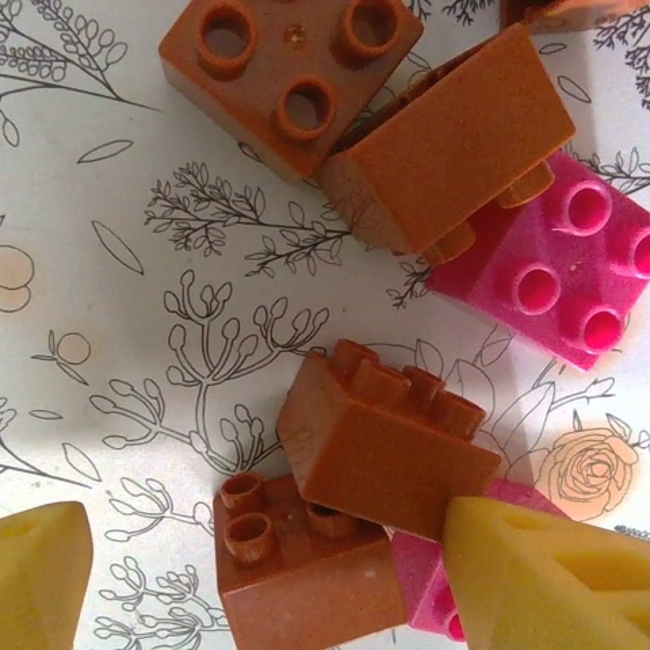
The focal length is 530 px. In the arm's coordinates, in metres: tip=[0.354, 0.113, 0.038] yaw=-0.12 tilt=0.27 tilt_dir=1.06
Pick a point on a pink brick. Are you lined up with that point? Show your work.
Pink brick: at (559, 264)
Spot straight below the gripper: (263, 506)
Offset right in the picture ≈ 0.057 m
Offset up in the picture ≈ 0.044 m
Picture right, in the arm's axes = (cos(yaw), sin(yaw)) = (cos(-0.12), sin(-0.12)) = (0.993, -0.120)
Picture up, in the arm's axes = (-sin(yaw), cos(yaw)) = (0.120, 0.993)
Move = offset right × picture right + offset up × picture up = 0.057 × (0.993, -0.120) + 0.044 × (0.120, 0.993) = (0.062, 0.037) m
Goal = tip + move = (0.354, 0.113) + (0.062, 0.037) = (0.416, 0.150) m
Length of the move = √(0.062² + 0.037²) = 0.072 m
Lined up (within 0.02 m)? 0.072 ≥ 0.02, so no
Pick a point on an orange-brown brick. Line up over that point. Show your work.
Orange-brown brick: at (375, 436)
Spot straight below the gripper: (263, 506)
Offset right in the picture ≈ 0.018 m
Offset up in the picture ≈ 0.017 m
Picture right, in the arm's axes = (cos(yaw), sin(yaw)) = (cos(-0.12), sin(-0.12)) = (0.993, -0.120)
Picture up, in the arm's axes = (-sin(yaw), cos(yaw)) = (0.120, 0.993)
Move = offset right × picture right + offset up × picture up = 0.018 × (0.993, -0.120) + 0.017 × (0.120, 0.993) = (0.020, 0.015) m
Goal = tip + move = (0.354, 0.113) + (0.020, 0.015) = (0.374, 0.128) m
Length of the move = √(0.020² + 0.015²) = 0.025 m
Lined up before moving (within 0.02 m)? 0.025 ≥ 0.02, so no
